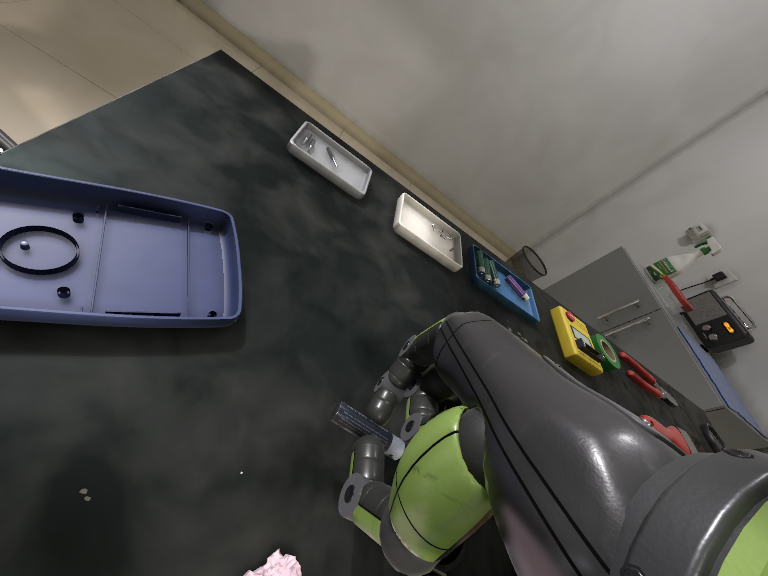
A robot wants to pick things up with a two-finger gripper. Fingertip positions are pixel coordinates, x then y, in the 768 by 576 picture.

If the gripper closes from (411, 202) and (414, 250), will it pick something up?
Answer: Yes

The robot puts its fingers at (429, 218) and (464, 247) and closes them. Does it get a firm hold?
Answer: No

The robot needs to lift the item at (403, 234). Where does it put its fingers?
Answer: [[422, 229], [462, 274]]

